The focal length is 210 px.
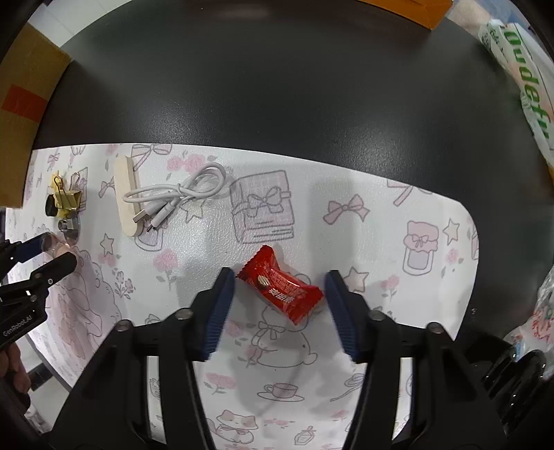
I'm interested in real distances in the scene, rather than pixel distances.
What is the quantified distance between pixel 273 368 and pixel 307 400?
0.046 m

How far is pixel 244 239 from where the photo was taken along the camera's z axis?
0.426 feet

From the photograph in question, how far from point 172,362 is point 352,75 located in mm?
199

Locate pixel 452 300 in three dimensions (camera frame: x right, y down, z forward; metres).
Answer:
(0.142, 0.065, 0.120)

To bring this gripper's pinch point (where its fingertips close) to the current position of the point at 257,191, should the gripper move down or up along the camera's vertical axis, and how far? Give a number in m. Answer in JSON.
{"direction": "up", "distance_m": 0.054}

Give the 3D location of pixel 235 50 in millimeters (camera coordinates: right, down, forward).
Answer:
(-35, -143, 136)

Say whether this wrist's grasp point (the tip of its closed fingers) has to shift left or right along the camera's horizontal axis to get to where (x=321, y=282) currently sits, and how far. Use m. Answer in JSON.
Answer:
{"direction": "right", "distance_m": 0.026}

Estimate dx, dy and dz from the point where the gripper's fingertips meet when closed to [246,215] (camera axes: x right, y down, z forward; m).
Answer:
(-0.020, -0.040, 0.001)

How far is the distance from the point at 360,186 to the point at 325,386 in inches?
5.84

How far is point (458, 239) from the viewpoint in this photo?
0.122 meters

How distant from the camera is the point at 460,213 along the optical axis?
0.122 metres

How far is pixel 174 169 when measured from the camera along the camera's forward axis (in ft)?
0.439

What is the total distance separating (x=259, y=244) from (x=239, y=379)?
10.7 centimetres

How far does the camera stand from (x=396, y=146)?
127 millimetres

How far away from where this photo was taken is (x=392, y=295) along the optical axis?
0.124 m

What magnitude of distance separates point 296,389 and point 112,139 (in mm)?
260

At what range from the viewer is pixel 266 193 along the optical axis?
13.0 cm

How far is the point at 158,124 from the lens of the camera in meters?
0.136

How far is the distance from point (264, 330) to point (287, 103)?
15.4 centimetres

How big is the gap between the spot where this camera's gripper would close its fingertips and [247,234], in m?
0.034

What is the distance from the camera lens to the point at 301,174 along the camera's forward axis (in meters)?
0.130

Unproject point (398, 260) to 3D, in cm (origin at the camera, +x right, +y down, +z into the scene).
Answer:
(8.1, 2.7, 12.4)
